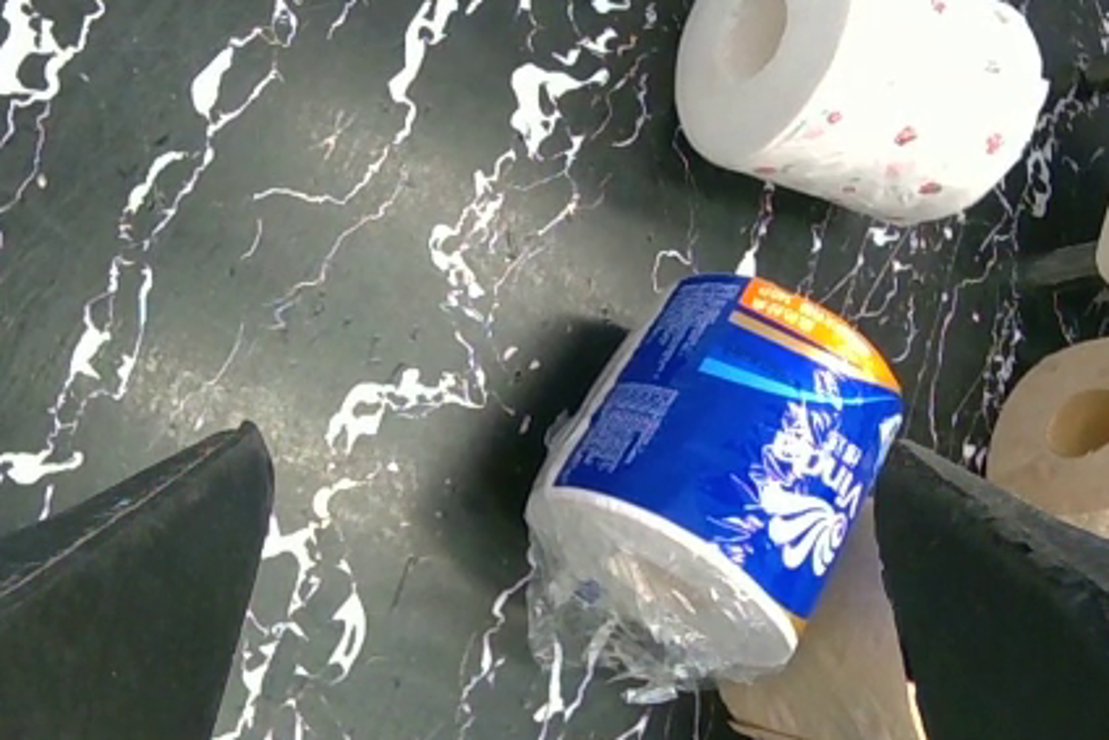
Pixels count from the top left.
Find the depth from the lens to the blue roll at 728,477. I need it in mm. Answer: approx. 326 mm
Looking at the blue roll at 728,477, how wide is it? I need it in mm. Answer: approx. 105 mm
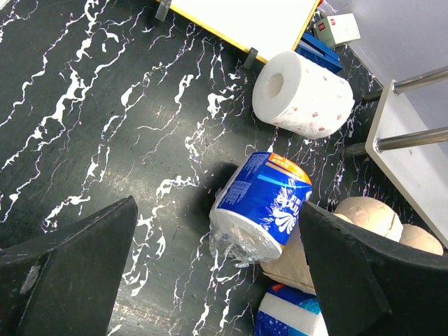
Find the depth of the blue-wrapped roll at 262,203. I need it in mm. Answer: approx. 323 mm
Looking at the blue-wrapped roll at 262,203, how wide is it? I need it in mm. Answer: approx. 106 mm
